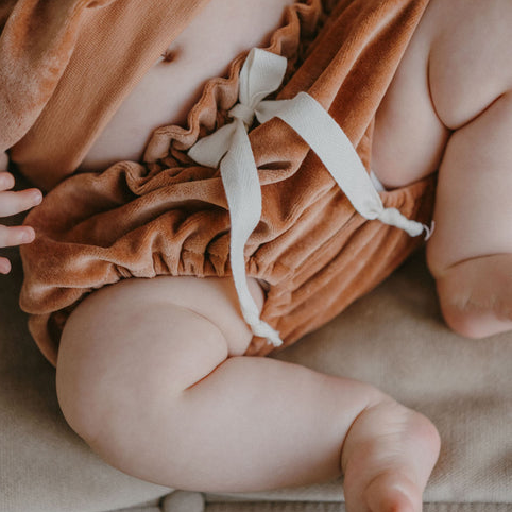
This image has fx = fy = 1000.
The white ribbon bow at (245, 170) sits 47.7 cm from the camera.
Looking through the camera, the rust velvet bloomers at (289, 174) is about 48.6 cm away.
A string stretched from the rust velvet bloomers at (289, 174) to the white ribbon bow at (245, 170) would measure 2.3 cm.
